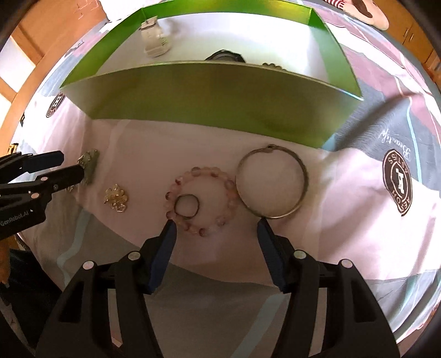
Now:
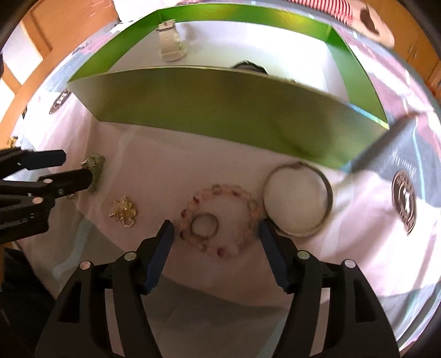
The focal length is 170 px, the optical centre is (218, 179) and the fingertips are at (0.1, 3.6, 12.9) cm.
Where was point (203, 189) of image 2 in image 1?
[184, 172]
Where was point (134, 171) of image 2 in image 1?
[125, 161]
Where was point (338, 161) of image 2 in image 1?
[319, 140]
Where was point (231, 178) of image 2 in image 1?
[210, 161]
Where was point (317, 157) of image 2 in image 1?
[296, 137]
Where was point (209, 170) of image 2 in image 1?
[189, 155]
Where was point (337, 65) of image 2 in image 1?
[319, 46]
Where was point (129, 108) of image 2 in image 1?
[117, 105]
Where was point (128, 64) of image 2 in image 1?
[116, 63]
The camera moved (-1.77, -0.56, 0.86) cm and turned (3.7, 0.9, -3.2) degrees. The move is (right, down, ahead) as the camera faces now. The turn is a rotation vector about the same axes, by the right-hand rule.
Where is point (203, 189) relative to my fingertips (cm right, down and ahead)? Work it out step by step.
Match in image 1: (184, 172)
Lens distortion: small
Without the rotation = (184, 172) rotated by (-3.7, -0.9, 3.2) degrees = (181, 181)
Shift in x = 181 - 203 = -22 px
Pixels from centre = 181 - 218 = -37 px
Depth = (focal length * move right - pixels from centre * move ahead) / shift = (170 * (-1.77) - (-37) * 0.86) / (-22) = (-300.9 - (-31.82)) / (-22) = -269.08 / (-22) = 12.2 cm
Right of the camera = (x - centre x) * depth / focal length = (203 - 218) * 12.2 / 170 = -1.1 cm
Down from the camera = (y - centre y) * depth / focal length = (189 - 179) * 12.2 / 170 = 0.7 cm
From the fingertips = (right, down, depth) - fingertips = (-1.1, 0.7, 12.2) - (0.1, 3.6, 12.9) = (-1.2, -2.9, -0.7) cm
Is that point where the fingertips would close? no
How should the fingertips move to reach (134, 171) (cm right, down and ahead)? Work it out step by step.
Match in image 1: (125, 161)
Lens distortion: too large to triangulate
Depth ~ 13.7 cm
Right of the camera ~ -7.3 cm
Down from the camera ~ -0.7 cm
From the fingertips = (right, down, depth) - fingertips = (-7.3, -0.7, 13.7) - (0.1, 3.6, 12.9) = (-7.4, -4.3, 0.8) cm
Is that point where the fingertips would close? no
